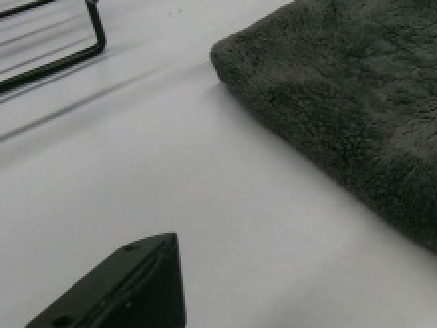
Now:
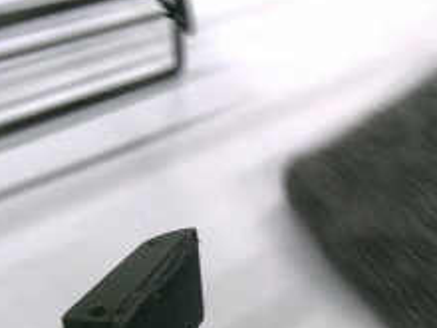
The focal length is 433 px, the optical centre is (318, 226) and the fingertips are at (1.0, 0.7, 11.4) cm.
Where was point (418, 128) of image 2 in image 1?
[319, 12]
